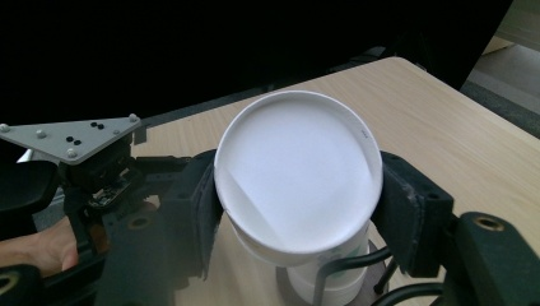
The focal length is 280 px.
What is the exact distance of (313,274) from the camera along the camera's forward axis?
203mm

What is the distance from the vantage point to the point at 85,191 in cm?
22.0

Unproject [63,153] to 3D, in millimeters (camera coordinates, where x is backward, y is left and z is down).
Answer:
(-186, 140, 1)

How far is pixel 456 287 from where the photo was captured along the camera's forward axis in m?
0.065

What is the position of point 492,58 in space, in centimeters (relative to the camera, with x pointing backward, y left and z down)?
(-151.8, -123.0, -52.2)

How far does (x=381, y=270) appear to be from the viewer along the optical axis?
10.50 inches

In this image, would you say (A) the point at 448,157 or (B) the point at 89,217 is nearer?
(B) the point at 89,217

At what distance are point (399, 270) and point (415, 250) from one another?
23.8cm

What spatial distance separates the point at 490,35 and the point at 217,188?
1507mm

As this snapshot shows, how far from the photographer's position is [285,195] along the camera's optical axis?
0.084m

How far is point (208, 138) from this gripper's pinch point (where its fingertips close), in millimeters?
349

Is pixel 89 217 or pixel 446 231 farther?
pixel 89 217

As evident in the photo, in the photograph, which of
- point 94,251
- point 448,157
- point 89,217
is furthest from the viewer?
point 448,157

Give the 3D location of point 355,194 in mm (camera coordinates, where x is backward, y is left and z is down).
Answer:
(-84, -26, 13)

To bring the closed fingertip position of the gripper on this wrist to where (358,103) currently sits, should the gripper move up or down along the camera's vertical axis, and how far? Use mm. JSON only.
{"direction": "up", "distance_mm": 87}

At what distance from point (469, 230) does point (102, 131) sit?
0.224 m

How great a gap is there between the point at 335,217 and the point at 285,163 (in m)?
0.022

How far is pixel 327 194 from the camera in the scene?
0.276 ft

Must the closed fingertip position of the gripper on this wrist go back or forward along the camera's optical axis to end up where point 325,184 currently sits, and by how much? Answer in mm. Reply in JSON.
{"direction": "back", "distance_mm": 27}

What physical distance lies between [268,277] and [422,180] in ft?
0.786

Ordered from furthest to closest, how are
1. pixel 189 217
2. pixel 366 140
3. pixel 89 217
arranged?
pixel 89 217 > pixel 366 140 > pixel 189 217

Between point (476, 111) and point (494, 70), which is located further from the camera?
point (494, 70)

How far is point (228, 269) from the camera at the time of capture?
0.292 metres

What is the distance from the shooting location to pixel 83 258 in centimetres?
18.9

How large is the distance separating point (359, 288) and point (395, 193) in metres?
0.201

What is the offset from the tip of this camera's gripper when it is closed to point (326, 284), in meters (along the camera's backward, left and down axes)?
(-0.098, -0.035, 0.094)

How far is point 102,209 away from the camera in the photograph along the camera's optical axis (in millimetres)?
219
